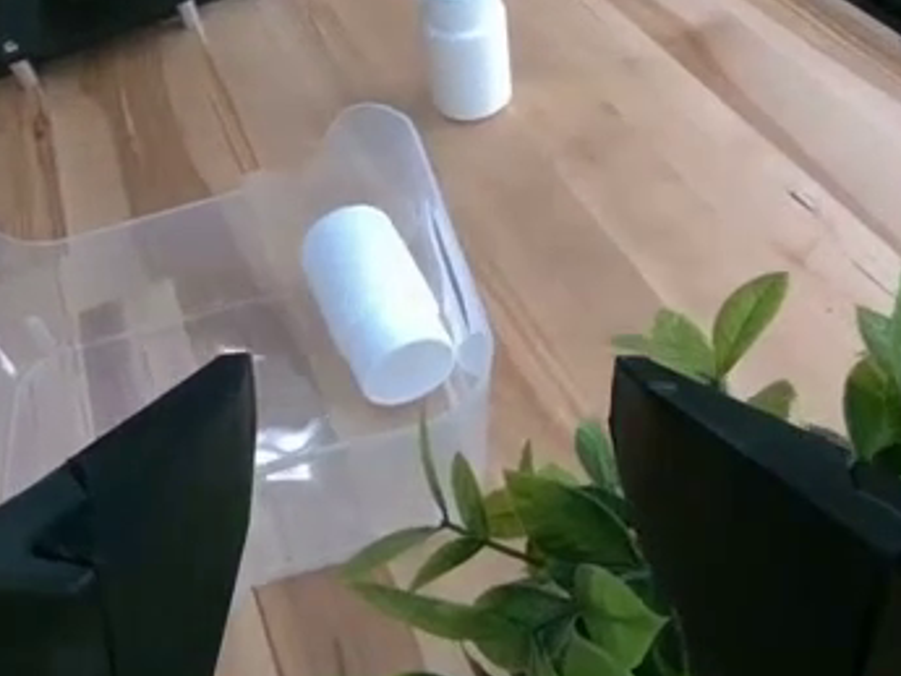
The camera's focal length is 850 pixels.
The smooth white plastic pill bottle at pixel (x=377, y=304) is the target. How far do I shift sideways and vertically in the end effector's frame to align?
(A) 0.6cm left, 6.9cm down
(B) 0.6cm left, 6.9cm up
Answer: (A)
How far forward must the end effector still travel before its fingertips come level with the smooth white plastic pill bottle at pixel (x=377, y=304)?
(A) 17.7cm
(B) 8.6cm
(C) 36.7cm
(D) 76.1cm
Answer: (A)
